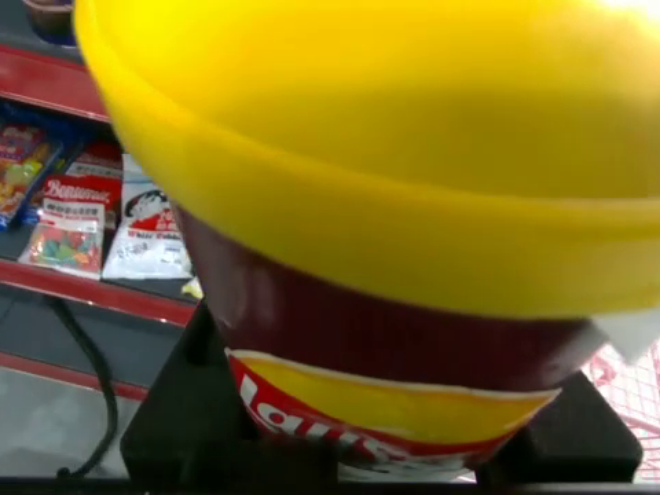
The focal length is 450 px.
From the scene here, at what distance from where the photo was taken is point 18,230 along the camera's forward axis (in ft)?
2.373

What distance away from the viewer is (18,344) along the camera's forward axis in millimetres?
1001

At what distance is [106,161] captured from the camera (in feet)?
2.648

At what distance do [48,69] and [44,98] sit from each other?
0.081 ft

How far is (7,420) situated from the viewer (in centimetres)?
100.9

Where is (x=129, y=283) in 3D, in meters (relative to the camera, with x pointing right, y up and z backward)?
(-0.315, -0.058, -0.710)

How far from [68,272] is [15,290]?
493 mm

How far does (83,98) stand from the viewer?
37.2 centimetres

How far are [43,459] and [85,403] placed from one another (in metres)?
0.135

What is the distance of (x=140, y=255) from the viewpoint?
0.716 m

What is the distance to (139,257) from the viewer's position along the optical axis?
71.4 centimetres

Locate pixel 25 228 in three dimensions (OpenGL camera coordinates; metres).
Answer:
(-0.494, 0.030, -0.725)

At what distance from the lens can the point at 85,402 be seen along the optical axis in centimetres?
104.5

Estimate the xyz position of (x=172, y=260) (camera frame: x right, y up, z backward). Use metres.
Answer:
(-0.250, -0.022, -0.721)

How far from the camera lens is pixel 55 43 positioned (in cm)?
36.1
